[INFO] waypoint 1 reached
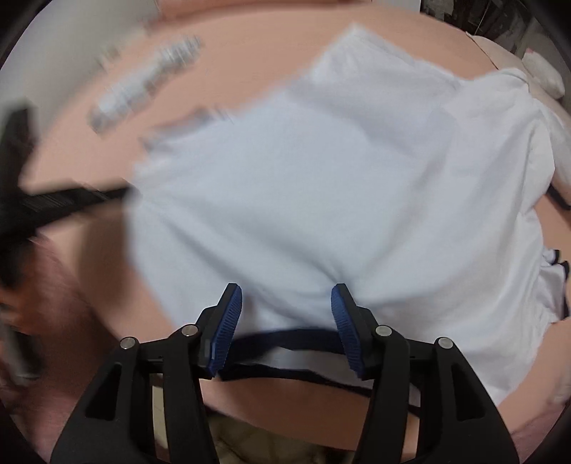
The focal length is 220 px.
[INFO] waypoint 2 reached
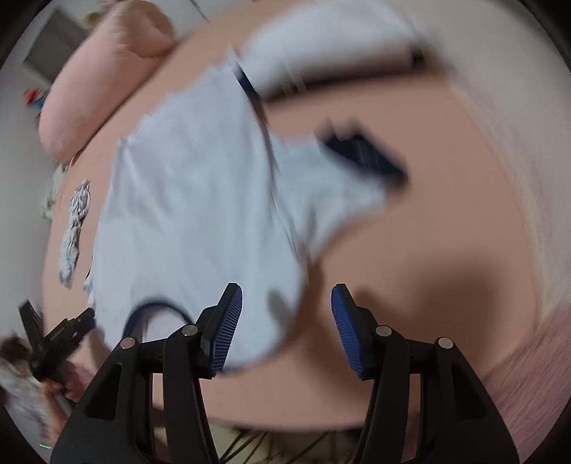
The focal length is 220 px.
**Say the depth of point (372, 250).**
17.8 cm.

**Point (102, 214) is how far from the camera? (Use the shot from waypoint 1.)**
19.2 cm.

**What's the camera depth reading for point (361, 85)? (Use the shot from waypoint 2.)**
22.6 cm.

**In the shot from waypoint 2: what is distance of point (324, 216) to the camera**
19.1 cm.

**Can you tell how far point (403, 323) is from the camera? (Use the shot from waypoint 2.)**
15.2 cm.

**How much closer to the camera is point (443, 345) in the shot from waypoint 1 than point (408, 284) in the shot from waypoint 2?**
9.7 cm.

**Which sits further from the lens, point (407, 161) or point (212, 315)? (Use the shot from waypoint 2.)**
Point (407, 161).

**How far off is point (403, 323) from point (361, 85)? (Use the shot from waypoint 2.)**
27.9 cm.

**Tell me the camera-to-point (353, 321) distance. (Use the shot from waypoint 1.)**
8.7 cm.

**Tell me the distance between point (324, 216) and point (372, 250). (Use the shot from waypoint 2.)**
5.0 cm.

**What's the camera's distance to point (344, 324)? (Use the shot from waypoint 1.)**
9.6 cm.

